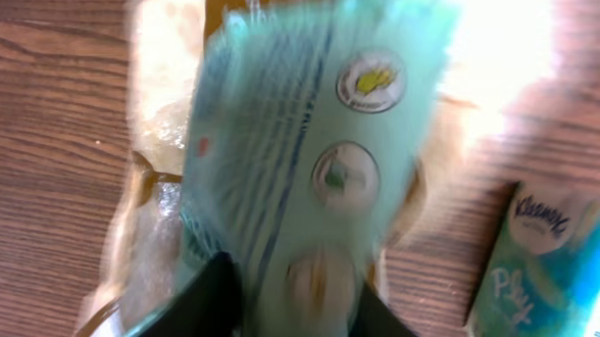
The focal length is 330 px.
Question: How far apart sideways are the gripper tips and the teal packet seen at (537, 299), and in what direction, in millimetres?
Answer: right by 90 mm

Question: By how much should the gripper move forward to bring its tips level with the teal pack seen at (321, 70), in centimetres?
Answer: ~5.6 cm

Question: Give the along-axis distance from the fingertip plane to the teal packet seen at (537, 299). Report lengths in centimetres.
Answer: ~0.8 cm

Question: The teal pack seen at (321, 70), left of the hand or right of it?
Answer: right

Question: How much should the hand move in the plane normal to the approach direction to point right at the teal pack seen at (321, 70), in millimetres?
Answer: right by 19 mm and up by 45 mm

